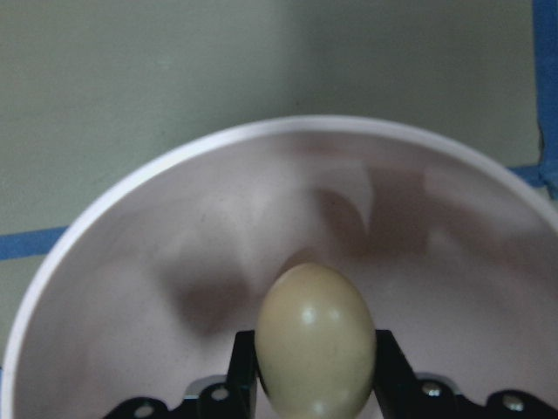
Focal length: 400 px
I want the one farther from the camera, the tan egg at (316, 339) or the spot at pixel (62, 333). the tan egg at (316, 339)
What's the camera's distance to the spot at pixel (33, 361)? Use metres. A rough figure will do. 0.10 metres
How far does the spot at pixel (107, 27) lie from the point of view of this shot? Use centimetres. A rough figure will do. 15 centimetres
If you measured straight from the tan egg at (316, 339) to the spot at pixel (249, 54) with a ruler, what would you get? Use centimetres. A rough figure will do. 10 centimetres
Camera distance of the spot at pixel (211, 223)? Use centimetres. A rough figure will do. 14 centimetres
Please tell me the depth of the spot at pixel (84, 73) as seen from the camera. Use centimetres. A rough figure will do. 15 centimetres
